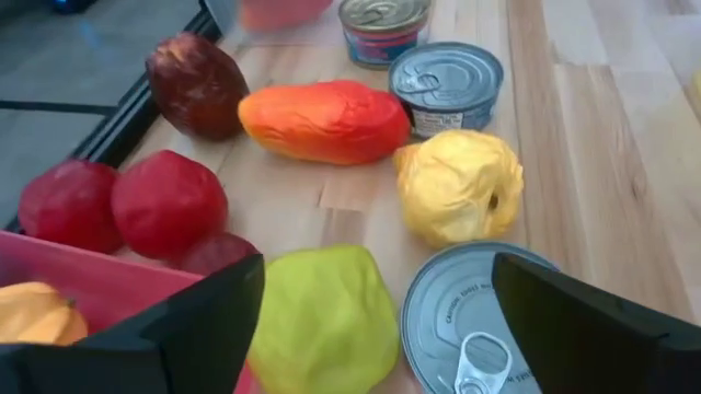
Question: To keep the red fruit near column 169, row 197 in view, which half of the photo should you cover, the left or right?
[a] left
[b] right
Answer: b

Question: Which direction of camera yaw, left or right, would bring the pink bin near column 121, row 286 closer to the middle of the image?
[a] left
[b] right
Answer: a

